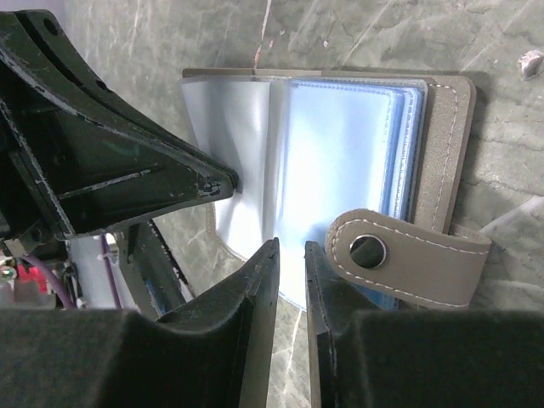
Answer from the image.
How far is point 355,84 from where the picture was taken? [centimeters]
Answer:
Its depth is about 13 cm.
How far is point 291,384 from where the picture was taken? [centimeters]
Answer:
Its depth is about 19 cm.
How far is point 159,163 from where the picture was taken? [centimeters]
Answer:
Its depth is about 19 cm.
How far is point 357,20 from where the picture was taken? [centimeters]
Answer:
Its depth is about 13 cm.
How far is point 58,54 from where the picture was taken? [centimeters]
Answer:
Its depth is about 18 cm.
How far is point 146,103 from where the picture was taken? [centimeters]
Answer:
Its depth is about 32 cm.
